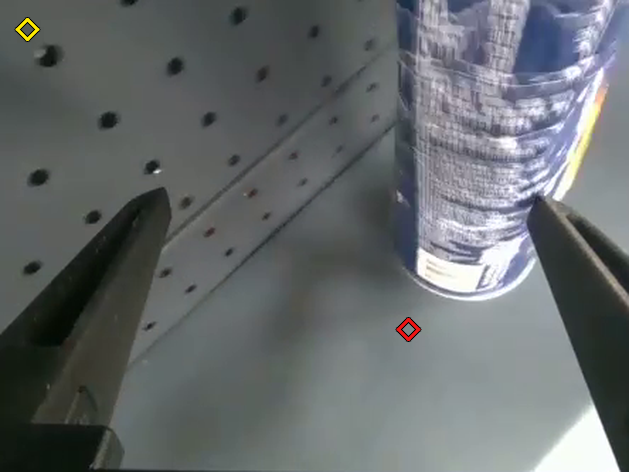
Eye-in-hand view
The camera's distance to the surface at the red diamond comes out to 21 centimetres.
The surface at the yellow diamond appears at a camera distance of 10 centimetres.
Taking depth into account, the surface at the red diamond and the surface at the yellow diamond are 17 centimetres apart.
